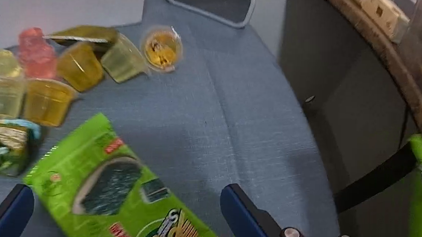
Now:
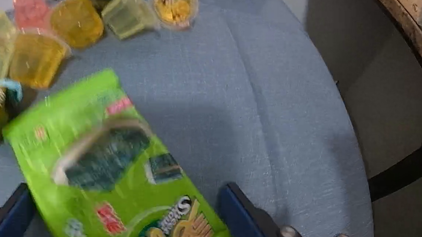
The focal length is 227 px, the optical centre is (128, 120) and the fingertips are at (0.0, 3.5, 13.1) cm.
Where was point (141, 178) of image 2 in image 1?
[138, 200]
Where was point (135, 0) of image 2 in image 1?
[129, 49]
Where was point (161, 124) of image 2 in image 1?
[152, 153]
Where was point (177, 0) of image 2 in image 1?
[164, 48]
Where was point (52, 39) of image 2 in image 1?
[60, 85]
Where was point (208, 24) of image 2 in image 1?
[191, 65]
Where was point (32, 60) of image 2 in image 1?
[45, 104]
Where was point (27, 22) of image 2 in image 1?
[35, 65]
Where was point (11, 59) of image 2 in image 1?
[24, 100]
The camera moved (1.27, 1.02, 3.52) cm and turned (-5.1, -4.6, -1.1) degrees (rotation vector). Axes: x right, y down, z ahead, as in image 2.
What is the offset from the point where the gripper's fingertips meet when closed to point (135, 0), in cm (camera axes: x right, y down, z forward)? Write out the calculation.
Same point in image 1: (129, 49)
Lens distortion: too large to triangulate
Estimated depth ≈ 15.9 cm
Right of the camera ≈ 0.5 cm
Down from the camera ≈ -9.3 cm
From the fingertips = (right, down, depth) − fingertips = (0.5, -9.3, 15.9) − (0.0, 3.5, 13.1) = (0.5, -12.8, 2.8) cm
If I closed now, would that point be between the fingertips? no
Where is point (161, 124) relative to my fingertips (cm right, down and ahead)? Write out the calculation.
Same point in image 1: (152, 153)
Lens distortion: too large to triangulate
Estimated depth ≈ 13.7 cm
Right of the camera = (x − centre x) × depth / focal length = (161 − 128) × 13.7 / 227 = 2.0 cm
Down from the camera = (y − centre y) × depth / focal length = (124 − 120) × 13.7 / 227 = 0.2 cm
From the fingertips = (right, down, depth) − fingertips = (2.0, 0.2, 13.7) − (0.0, 3.5, 13.1) = (2.0, -3.3, 0.6) cm
If I closed now, would that point be between the fingertips? no
